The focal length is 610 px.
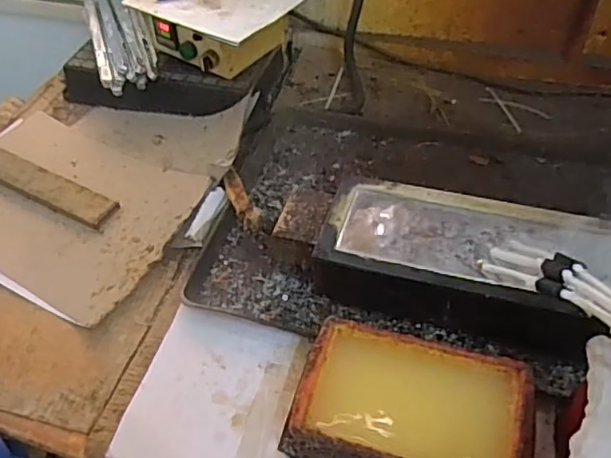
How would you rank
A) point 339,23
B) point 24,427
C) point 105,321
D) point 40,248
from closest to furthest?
1. point 24,427
2. point 105,321
3. point 40,248
4. point 339,23

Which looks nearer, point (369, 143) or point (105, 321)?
point (105, 321)

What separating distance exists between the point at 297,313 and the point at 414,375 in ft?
0.537

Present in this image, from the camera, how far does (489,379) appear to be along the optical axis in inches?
22.63

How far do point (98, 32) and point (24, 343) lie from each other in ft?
1.924

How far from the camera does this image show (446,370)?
0.584 m

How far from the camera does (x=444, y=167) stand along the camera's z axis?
0.862m

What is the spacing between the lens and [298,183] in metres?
0.859

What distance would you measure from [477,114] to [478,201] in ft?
1.038

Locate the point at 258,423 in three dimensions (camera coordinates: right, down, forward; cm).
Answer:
(-4.8, 19.7, 60.8)

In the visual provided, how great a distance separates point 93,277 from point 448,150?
1.720 ft

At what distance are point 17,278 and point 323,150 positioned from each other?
0.468 metres

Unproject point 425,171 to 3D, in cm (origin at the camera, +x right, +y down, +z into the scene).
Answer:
(16.4, -7.8, 85.7)

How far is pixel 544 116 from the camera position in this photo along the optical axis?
96.6cm

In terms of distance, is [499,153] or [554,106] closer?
[499,153]

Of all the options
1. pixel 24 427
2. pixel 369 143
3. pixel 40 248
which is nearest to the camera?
pixel 24 427

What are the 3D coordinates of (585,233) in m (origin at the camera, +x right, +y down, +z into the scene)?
(0.284, 0.005, 0.644)

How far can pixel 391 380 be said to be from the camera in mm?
582

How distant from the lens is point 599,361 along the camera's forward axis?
44.6 cm

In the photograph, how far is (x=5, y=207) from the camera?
2.808 ft

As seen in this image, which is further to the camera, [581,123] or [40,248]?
[581,123]

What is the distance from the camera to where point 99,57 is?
3.244 ft

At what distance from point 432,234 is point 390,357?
15.1 cm
